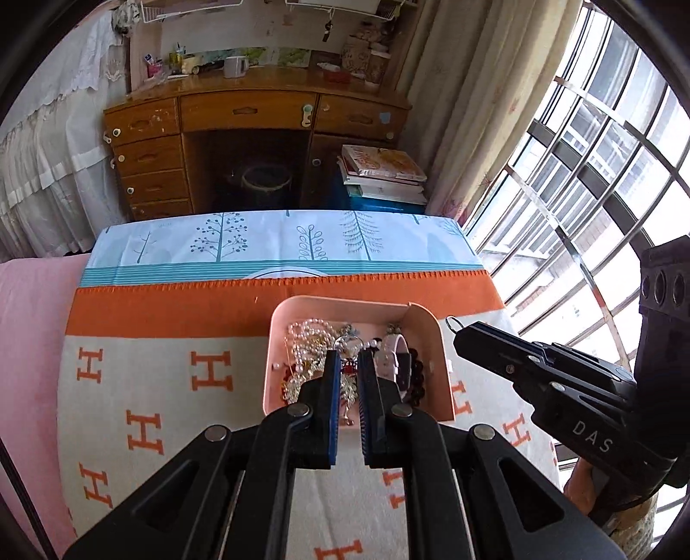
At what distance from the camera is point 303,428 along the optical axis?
0.241 feet

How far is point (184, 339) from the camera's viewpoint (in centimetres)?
25.2

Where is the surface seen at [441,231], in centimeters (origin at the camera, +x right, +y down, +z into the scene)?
(17.8, -10.9, 44.8)

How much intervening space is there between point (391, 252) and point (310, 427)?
0.34 metres

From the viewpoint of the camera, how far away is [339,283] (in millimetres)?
336

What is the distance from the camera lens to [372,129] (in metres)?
0.85

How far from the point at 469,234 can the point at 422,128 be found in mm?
465

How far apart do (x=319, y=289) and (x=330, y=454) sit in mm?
264

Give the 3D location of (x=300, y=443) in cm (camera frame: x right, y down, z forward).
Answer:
(-1.3, 4.5, 6.8)

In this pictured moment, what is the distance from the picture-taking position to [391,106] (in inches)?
30.44

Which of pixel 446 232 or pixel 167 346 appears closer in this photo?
pixel 167 346

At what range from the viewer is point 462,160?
22.98 inches

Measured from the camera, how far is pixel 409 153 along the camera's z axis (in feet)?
2.93

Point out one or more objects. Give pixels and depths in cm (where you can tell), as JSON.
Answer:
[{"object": "barred window", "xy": [604, 172]}, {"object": "wooden desk", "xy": [259, 116], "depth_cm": 73.9}, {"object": "red stone", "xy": [349, 368]}, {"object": "pink jewelry tray", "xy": [431, 332], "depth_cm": 27.7}, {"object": "watch", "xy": [395, 356]}]

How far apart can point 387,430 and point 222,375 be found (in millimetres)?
223

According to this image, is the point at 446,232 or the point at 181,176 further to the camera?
the point at 181,176

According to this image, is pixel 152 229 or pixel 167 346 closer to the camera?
pixel 167 346

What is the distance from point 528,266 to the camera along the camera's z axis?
1401mm
